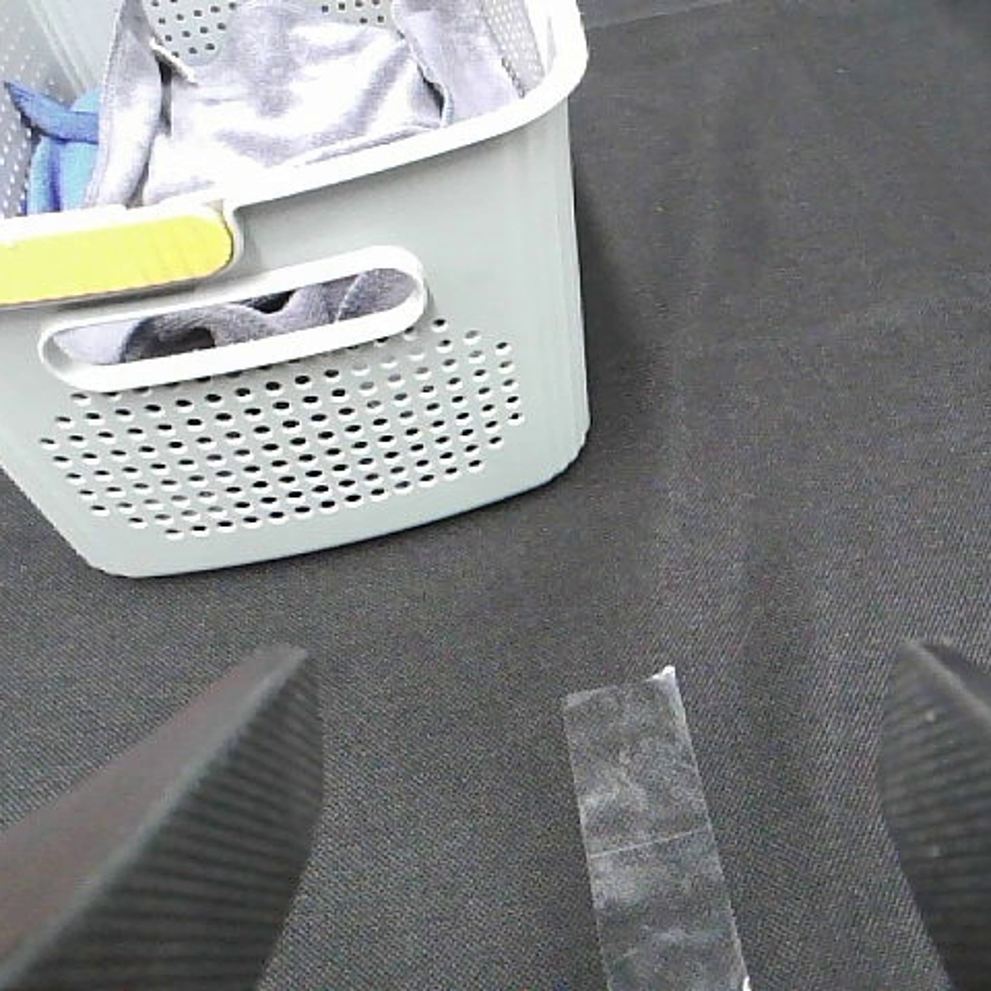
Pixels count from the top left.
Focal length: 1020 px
Checking alignment with the yellow-green strip located at (87, 259): does the arm go left or right? Answer: left
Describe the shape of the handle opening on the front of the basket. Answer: It is a long, narrow slot with rounded ends.
From where this photo was taken, how far away is the yellow-green strip located at (87, 259), in cm? Just the number. Answer: 29.2
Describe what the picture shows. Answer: A pale grey plastic basket holding grey and blue fabric sits on a dark cloth surface, with a strip of clear tape in front of it and two dark gripper fingers at the lower edges.
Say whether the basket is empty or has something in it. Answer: The basket has fabric items in it.
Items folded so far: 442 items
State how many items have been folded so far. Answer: 442 items
